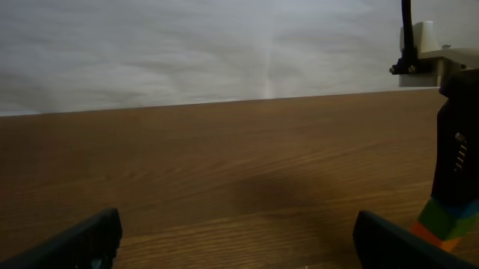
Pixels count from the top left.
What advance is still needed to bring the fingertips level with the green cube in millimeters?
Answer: 93
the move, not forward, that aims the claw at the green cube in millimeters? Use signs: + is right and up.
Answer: (+182, -91)
